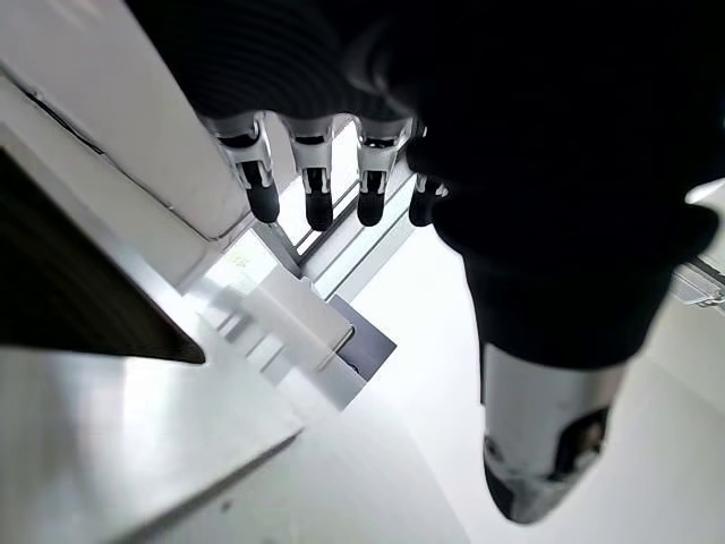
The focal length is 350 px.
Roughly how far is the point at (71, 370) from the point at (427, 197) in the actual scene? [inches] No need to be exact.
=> approx 6 inches
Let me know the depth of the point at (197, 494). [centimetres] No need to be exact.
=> The point at (197, 494) sits about 6 centimetres away.
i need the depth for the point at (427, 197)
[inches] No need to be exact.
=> About 7 inches from the camera.
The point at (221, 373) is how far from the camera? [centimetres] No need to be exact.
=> 14 centimetres or so.
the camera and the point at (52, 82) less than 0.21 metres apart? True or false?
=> False.
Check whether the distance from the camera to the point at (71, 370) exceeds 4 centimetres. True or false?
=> True.
